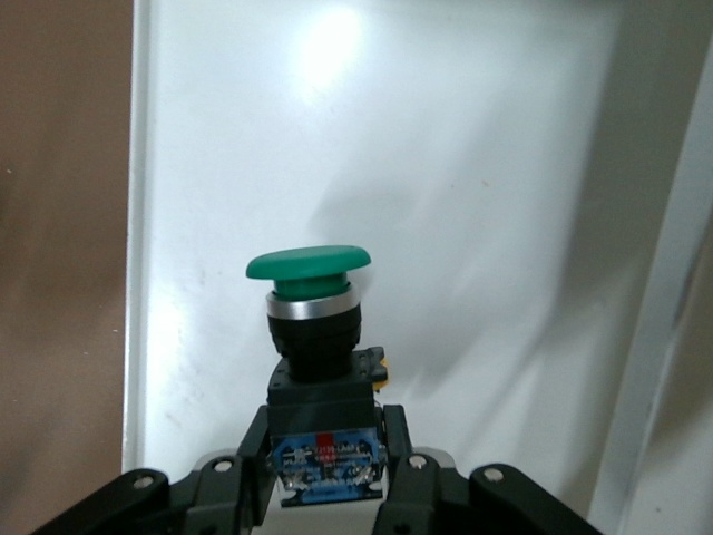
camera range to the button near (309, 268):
13 cm.
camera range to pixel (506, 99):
20 cm.
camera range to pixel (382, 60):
20 cm.
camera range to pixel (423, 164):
21 cm.
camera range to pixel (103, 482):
27 cm.
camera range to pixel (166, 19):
20 cm.
